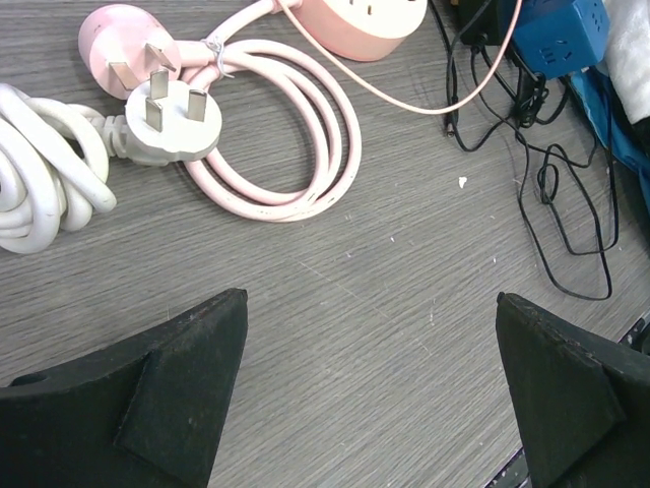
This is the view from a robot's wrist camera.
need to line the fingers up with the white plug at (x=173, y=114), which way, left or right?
left
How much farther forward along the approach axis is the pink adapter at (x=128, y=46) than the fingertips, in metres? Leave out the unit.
0.094
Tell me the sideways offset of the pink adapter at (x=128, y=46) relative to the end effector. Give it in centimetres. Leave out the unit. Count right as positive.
-9.9
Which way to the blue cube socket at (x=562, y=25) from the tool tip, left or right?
right
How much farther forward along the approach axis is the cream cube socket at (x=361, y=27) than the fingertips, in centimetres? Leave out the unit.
17.8
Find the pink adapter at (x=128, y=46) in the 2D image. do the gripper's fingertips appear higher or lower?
Lower.
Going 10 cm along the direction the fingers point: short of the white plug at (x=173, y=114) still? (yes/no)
No.
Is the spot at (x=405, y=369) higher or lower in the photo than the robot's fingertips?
Lower.
